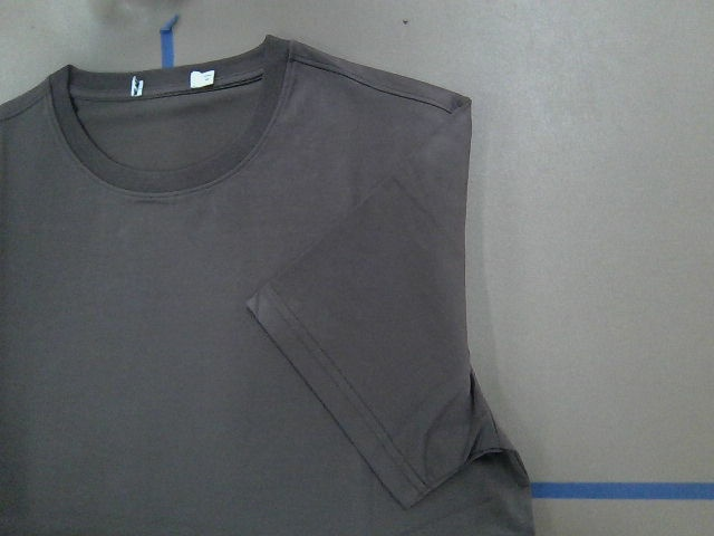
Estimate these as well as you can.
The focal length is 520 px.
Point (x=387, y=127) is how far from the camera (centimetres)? 36.5 cm from the camera.
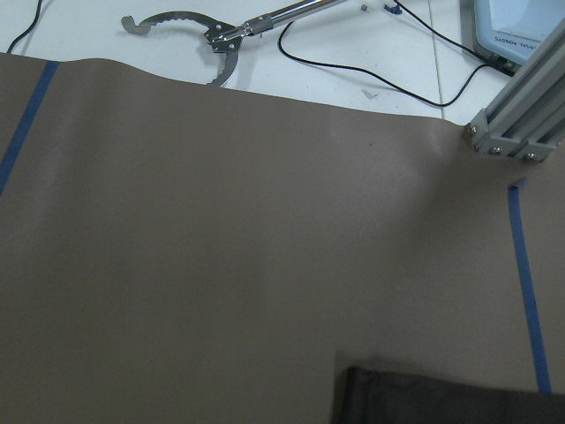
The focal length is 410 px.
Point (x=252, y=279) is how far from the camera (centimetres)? 28.9 cm from the camera.
